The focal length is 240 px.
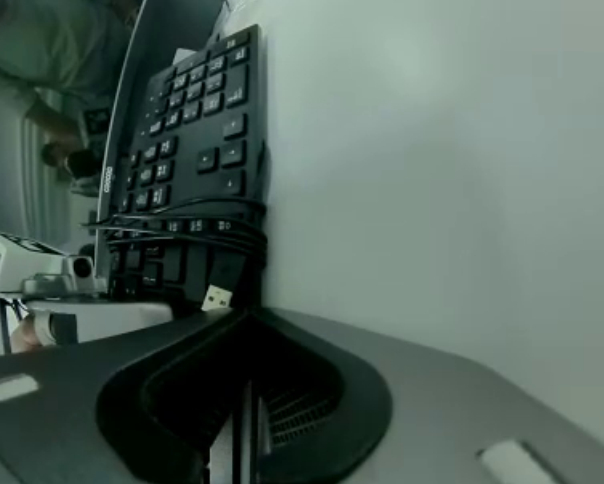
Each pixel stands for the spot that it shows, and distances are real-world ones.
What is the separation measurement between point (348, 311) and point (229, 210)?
0.259 ft

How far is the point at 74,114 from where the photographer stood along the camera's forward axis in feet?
0.59

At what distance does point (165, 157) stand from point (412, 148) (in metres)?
0.14

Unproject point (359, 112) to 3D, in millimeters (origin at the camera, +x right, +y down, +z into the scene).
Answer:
(24, -47, 84)

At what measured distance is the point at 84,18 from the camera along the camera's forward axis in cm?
11.4

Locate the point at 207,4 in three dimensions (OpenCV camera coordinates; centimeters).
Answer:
(-12.3, -33.9, 22.3)

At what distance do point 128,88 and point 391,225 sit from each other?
312mm

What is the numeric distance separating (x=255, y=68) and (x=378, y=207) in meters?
0.12

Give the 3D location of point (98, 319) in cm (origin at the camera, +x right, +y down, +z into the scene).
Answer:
(-9.8, 4.5, 9.6)

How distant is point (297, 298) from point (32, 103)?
1.156ft

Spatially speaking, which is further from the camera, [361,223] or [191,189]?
[191,189]

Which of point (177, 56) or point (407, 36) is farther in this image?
point (177, 56)

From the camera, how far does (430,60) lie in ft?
0.20

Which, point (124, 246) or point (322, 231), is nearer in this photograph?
point (322, 231)

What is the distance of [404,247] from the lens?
0.07 metres

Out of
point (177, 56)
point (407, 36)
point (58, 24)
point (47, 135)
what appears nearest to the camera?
point (407, 36)

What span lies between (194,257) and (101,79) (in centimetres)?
25.5

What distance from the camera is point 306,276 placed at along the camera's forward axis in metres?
0.10

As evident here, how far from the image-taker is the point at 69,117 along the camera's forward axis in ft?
0.59

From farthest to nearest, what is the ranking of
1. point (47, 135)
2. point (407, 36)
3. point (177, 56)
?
point (177, 56), point (47, 135), point (407, 36)

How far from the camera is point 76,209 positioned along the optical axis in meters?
0.27

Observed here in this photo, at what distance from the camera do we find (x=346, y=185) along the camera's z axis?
89 mm

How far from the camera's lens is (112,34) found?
14.5cm
